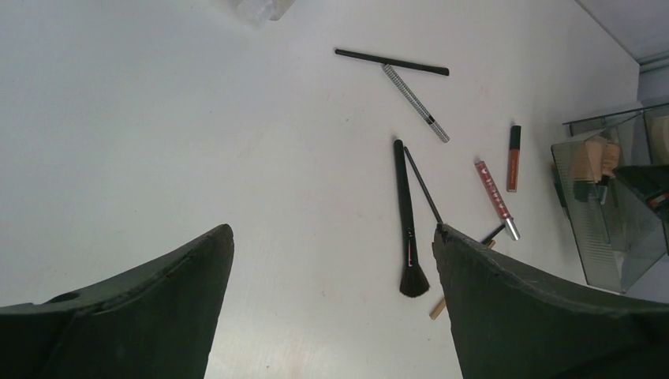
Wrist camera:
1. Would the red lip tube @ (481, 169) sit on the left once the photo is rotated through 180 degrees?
yes
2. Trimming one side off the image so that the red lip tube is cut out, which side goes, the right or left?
right
